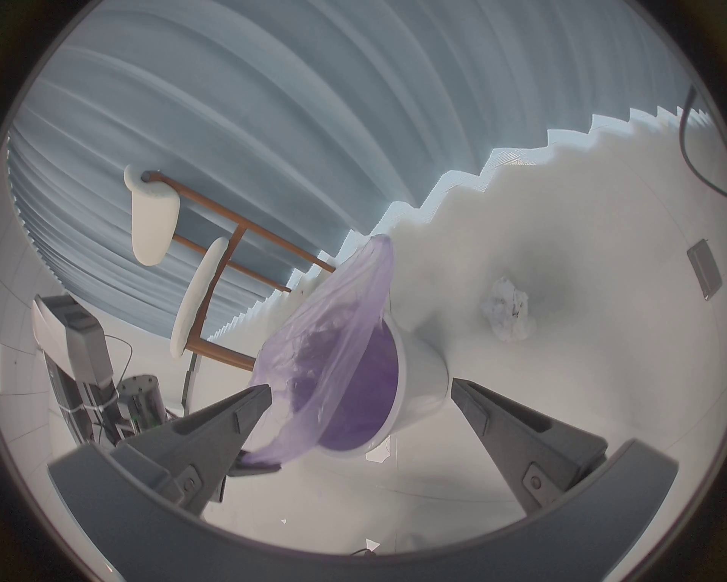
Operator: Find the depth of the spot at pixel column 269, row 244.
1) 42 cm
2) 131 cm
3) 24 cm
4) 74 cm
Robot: 4
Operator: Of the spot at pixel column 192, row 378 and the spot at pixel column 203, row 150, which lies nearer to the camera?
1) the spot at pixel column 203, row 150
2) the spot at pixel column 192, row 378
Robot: 1
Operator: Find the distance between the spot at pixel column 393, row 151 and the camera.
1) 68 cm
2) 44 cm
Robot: 2
